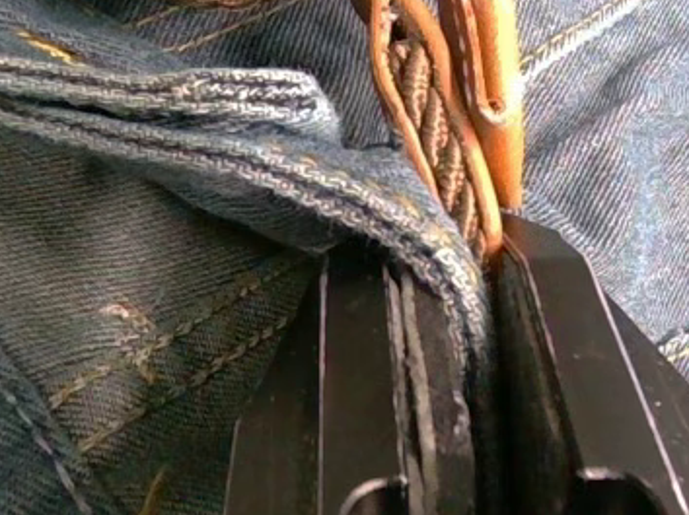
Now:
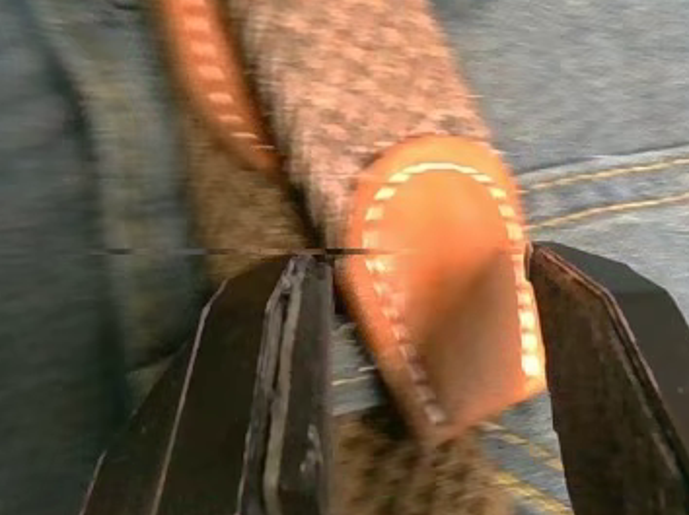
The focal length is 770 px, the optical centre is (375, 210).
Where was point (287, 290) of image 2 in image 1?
on the gripper
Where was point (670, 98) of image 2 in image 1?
hidden
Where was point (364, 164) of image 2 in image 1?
moved
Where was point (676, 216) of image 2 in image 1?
hidden
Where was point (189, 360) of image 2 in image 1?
on the gripper
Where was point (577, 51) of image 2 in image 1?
hidden
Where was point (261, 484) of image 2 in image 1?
on the gripper
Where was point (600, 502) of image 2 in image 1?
on the gripper
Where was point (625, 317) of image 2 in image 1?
on the gripper
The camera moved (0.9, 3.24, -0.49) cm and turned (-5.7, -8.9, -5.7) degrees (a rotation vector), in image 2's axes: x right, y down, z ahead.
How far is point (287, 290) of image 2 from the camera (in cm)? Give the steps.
Match in image 1: it moves with the camera, so can't triangulate
Depth by eye ≈ 8.0 cm
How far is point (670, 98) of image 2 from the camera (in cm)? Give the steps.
Match in image 1: hidden, so can't triangulate
Depth by eye ≈ 14.4 cm
